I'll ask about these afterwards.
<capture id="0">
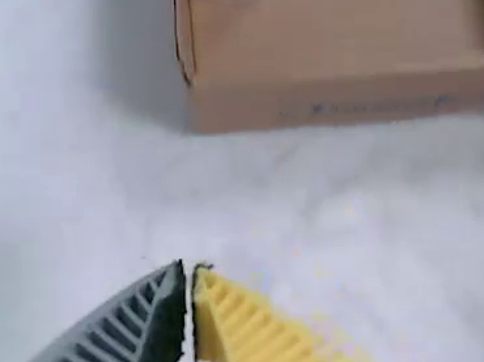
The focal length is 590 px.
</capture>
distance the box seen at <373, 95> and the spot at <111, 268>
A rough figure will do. Best guess: 14 centimetres.
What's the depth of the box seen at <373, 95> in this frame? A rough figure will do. Around 25 centimetres.
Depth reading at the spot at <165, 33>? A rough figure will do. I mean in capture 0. Looks like 29 centimetres.
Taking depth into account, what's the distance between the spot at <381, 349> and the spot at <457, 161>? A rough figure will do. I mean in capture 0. Roughly 9 centimetres.
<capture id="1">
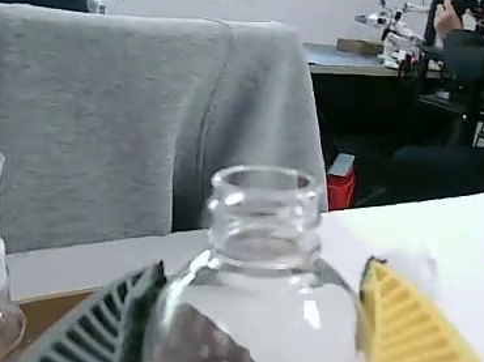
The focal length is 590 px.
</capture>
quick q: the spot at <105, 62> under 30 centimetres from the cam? Nope
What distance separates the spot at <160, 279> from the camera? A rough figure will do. 12 centimetres.
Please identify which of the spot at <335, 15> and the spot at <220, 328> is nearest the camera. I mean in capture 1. The spot at <220, 328> is closest.
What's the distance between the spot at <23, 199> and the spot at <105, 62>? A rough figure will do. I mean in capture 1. Around 13 centimetres, point to point.
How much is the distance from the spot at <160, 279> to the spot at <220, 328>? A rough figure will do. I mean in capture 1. Approximately 2 centimetres.
